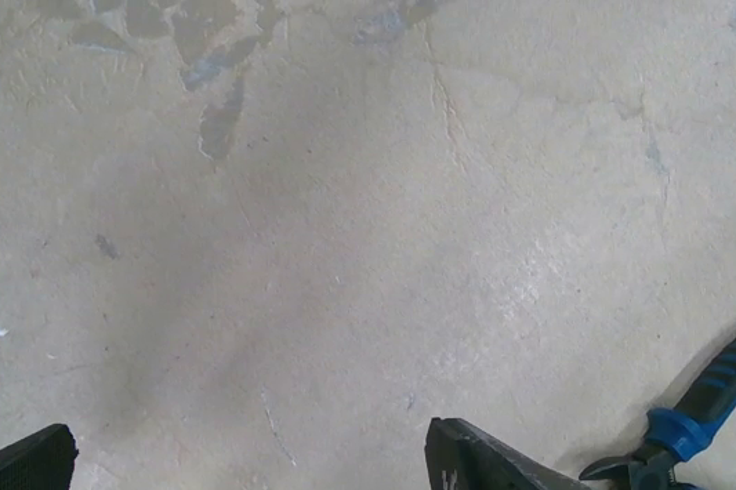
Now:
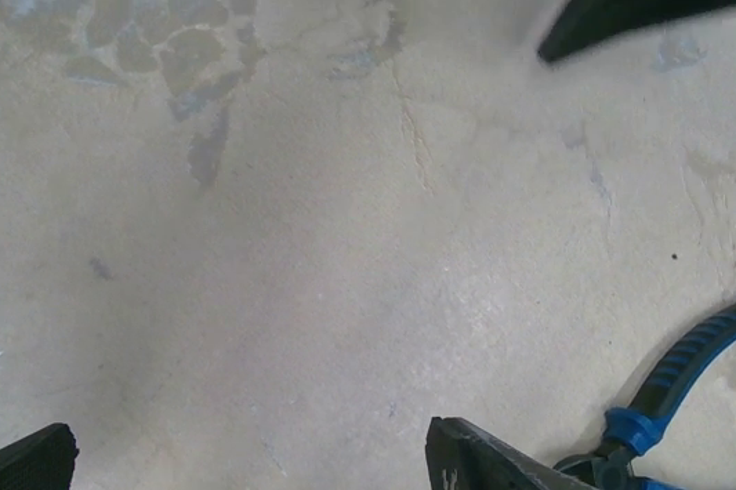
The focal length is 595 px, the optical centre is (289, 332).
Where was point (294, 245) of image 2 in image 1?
[311, 224]
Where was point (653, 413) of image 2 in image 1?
[702, 416]
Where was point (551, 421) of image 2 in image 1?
[586, 419]
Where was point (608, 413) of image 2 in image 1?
[650, 413]
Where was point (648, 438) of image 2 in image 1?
[694, 443]
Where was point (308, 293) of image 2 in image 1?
[324, 276]
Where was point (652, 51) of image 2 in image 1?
[730, 6]
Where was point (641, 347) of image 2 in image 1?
[694, 342]
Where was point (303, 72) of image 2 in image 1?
[325, 36]
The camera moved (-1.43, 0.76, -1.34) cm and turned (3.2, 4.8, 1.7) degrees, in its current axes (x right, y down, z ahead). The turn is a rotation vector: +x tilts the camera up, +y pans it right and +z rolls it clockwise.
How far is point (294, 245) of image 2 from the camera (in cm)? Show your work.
Same point in image 1: (311, 224)
Lens distortion: small
Corrected for the turn = (311, 224) rotated by (-3.2, -4.8, -1.7) degrees = (258, 258)
Shift in x = 258 - 294 = -36 px
Pixels from centre = 258 - 289 = -31 px
Depth = (focal length * move right - pixels from centre * move ahead) / shift = (595 * (-1.43) - (-31) * (-1.34)) / (-36) = (-850.85 - 41.54) / (-36) = -892.39 / (-36) = 24.8 cm
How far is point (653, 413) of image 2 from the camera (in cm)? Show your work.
Same point in image 1: (702, 416)
Lens distortion: small
Corrected for the turn = (702, 416) rotated by (-3.2, -4.8, -1.7) degrees = (638, 434)
Shift in y = 434 - 413 = 21 px
Pixels from centre = 434 - 332 = 102 px
Depth = (focal length * move down - pixels from centre * move ahead) / shift = (595 * 0.76 - 102 * (-1.34)) / 21 = (452.2 - (-136.68)) / 21 = 588.88 / 21 = 28.0 cm
